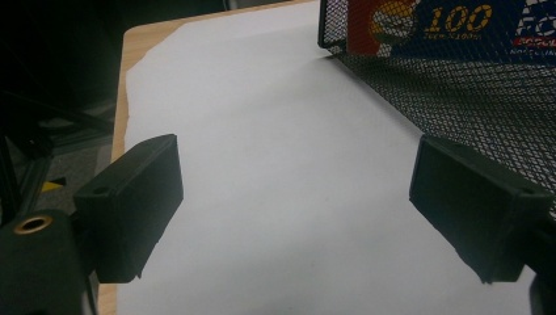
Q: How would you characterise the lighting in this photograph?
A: The lighting is rather dim, and the edges of the scene are dark.
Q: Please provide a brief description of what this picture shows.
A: The picture shows the two dark jaws of a gripper above a table covered in white, paper-like material, with a black mesh container holding a printed package at the upper right.
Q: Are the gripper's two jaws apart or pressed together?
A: The two jaws are apart, with a wide gap between them.
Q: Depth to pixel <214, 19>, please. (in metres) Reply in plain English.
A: 0.387 m or so.
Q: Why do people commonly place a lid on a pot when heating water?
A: A lid retains heat and steam, which helps the water boil sooner.
